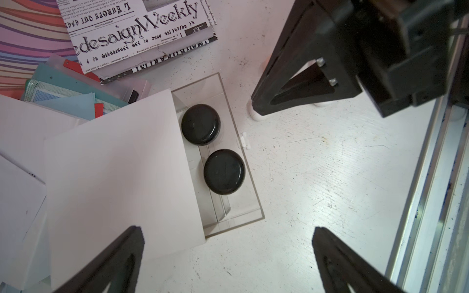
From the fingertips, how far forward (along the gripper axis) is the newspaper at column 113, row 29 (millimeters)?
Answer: approx. 288 mm
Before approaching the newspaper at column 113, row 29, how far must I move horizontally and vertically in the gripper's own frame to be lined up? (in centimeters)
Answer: 22.0 cm to the left / 12.6 cm up
